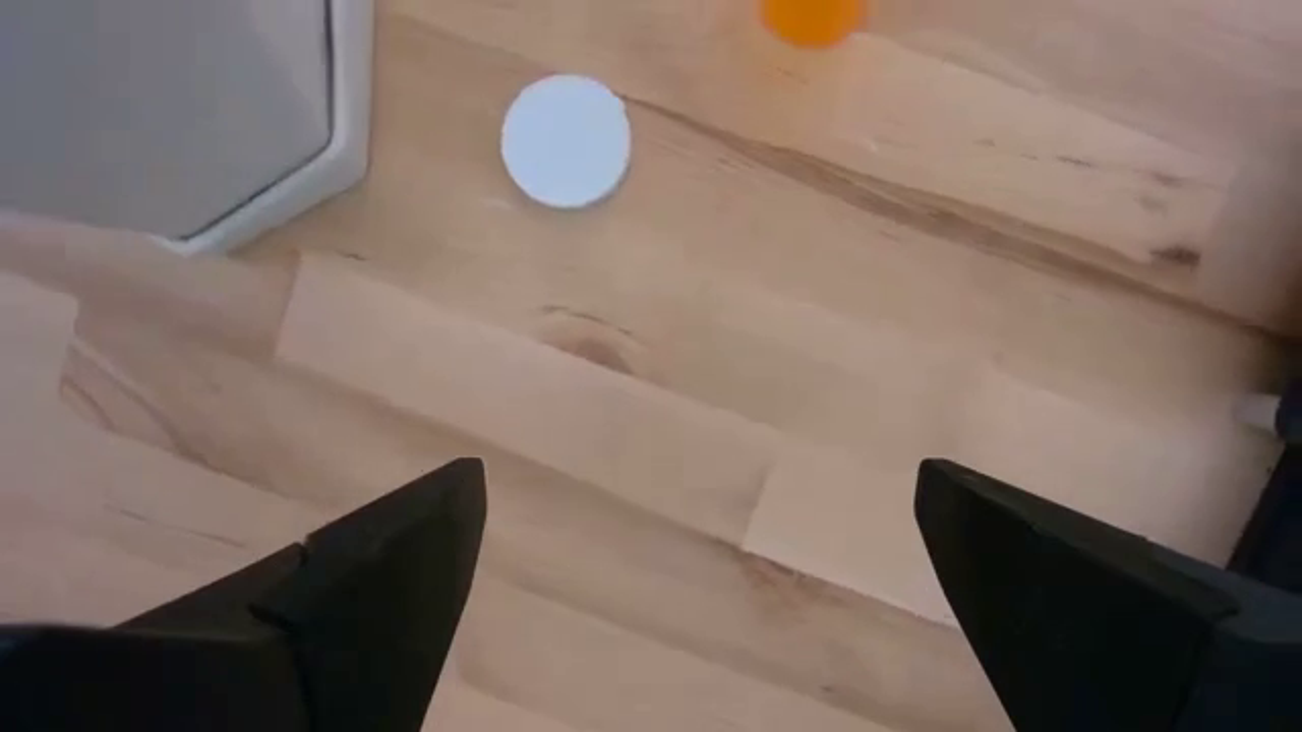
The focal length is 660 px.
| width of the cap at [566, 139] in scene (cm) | 4.6 |
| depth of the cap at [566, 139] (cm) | 23.1 |
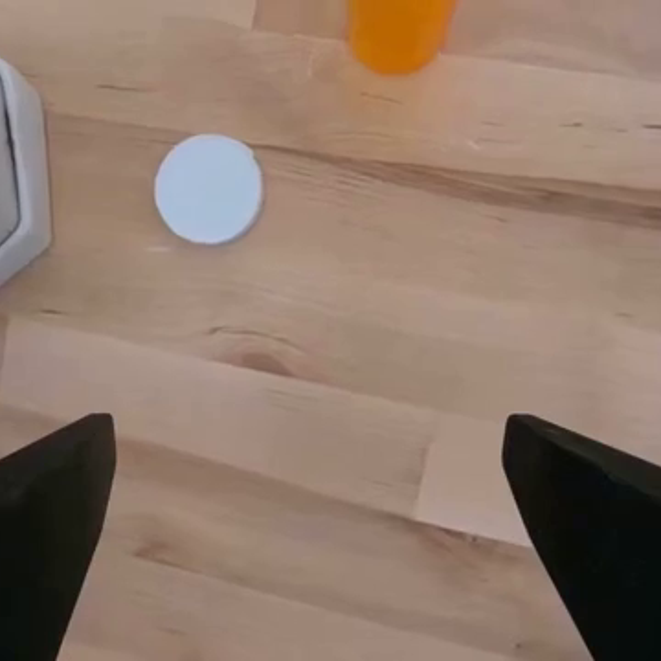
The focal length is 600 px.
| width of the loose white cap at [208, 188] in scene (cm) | 4.5 |
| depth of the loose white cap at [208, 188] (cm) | 24.9 |
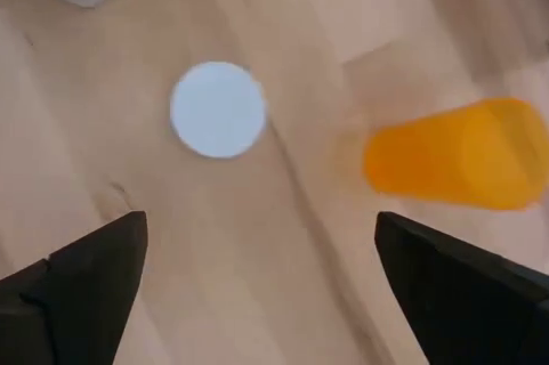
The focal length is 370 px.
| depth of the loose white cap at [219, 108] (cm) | 17.7 |
